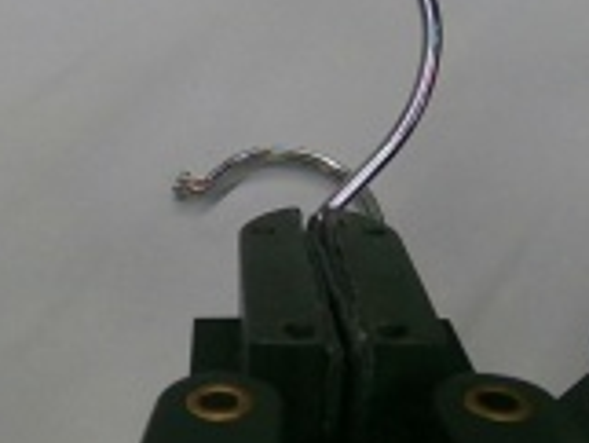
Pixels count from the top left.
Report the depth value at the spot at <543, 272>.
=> 20.6 centimetres
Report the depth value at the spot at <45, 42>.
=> 23.3 centimetres
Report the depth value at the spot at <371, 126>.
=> 22.8 centimetres
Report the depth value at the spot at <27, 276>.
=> 18.8 centimetres
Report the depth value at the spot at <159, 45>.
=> 23.7 centimetres
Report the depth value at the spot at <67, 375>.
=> 17.5 centimetres
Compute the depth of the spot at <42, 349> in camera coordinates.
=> 17.8 centimetres
